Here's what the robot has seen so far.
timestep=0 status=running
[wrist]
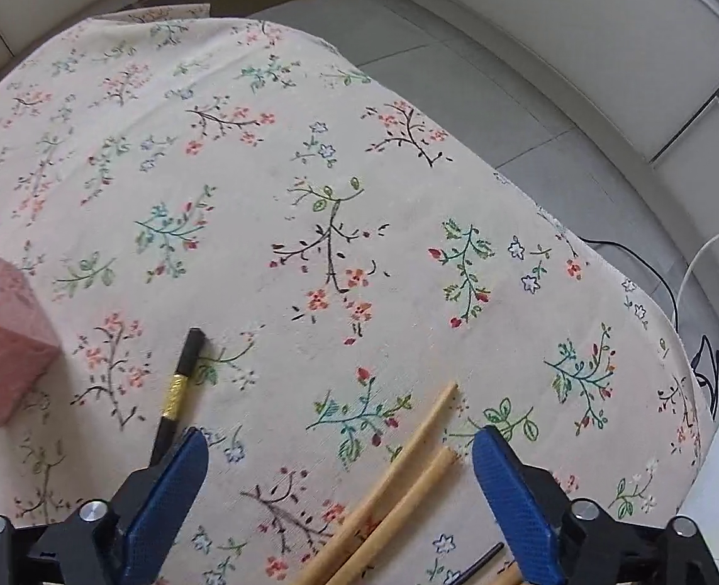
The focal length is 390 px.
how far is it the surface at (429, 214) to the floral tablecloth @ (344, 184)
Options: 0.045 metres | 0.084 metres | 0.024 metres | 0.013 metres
0.045 metres
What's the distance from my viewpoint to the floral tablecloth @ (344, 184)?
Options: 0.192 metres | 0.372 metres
0.192 metres
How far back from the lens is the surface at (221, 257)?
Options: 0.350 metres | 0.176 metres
0.176 metres
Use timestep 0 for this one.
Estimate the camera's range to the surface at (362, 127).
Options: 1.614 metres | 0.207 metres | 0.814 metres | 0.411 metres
0.207 metres
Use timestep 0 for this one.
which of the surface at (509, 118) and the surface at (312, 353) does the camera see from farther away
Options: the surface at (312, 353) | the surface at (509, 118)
the surface at (509, 118)
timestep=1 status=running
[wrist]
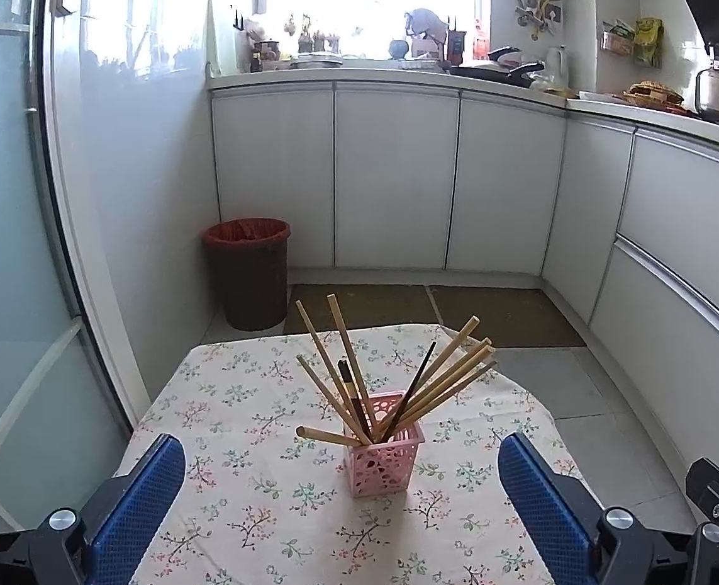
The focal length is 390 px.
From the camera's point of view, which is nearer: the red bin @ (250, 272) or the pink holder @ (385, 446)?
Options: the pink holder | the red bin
the pink holder
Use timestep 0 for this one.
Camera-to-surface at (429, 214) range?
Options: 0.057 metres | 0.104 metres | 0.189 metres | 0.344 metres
0.189 metres
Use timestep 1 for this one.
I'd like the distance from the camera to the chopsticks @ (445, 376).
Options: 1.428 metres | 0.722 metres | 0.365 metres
0.365 metres
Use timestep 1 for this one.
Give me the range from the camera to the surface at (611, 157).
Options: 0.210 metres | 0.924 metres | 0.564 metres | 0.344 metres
0.924 metres
